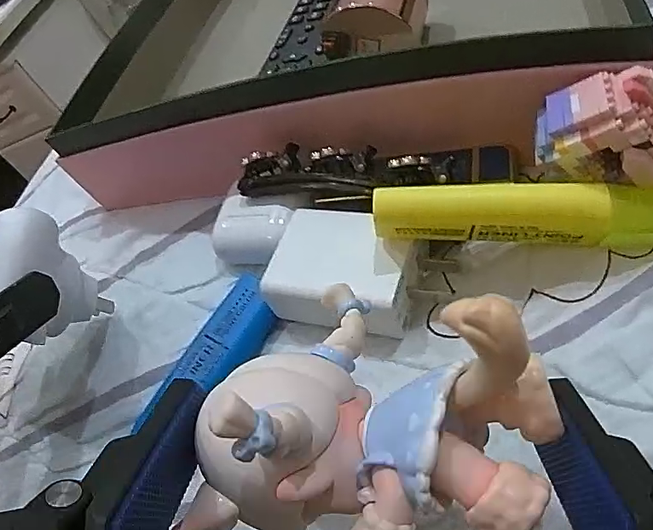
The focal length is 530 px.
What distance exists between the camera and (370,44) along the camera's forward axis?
222 millimetres

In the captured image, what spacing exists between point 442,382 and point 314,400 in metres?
0.02

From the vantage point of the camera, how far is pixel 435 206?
155 millimetres

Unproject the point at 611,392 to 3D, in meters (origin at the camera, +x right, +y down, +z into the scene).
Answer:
(0.082, 0.038, 0.134)

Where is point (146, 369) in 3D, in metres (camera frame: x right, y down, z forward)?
(-0.076, 0.044, 0.209)

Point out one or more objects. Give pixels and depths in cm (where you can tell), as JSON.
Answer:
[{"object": "black hair clip", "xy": [343, 167], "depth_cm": 18.9}, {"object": "white charger", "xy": [331, 274]}, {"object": "blue dress", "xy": [410, 421], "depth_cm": 8.4}, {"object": "blue bar", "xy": [207, 350], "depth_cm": 19.1}, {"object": "yellow highlighter", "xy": [522, 214], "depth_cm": 14.9}, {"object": "white earbud case", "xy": [250, 235], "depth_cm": 20.7}]

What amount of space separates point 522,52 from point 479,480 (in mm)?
133

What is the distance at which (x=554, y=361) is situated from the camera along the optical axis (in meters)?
0.15

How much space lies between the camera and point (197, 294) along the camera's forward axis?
22.0 centimetres

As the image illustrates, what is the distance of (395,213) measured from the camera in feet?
0.52

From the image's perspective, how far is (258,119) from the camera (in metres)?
0.20

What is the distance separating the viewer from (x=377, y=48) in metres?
0.22

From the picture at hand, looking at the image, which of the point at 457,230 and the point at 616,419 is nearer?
the point at 616,419

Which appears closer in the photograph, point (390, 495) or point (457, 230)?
point (390, 495)

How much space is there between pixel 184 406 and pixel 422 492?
0.158 feet

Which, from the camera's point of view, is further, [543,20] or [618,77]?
[543,20]

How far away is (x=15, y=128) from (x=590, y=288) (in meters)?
1.21

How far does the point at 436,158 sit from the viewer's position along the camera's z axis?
19.1 cm
